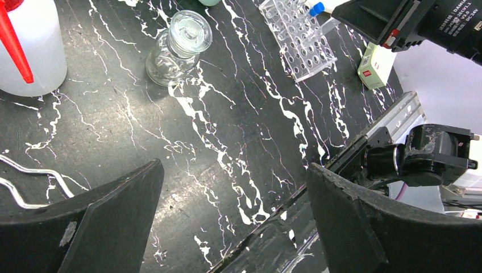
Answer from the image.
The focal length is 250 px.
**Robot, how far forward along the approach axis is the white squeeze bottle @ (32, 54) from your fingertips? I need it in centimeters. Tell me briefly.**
Close to 5.7 centimeters.

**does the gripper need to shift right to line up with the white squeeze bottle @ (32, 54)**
No.

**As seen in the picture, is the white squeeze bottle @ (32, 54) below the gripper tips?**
No.

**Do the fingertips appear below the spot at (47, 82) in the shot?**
Yes.

